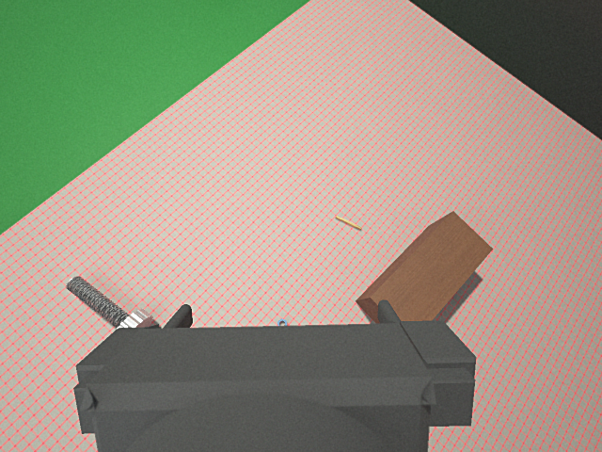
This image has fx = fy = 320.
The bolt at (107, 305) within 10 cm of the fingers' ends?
No
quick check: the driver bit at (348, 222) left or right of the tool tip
Right
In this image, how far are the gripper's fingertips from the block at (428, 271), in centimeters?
Around 22.1 cm
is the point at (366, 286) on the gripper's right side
Yes
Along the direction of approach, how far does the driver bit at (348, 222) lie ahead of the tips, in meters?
Around 0.239 m
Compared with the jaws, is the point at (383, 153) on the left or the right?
Right
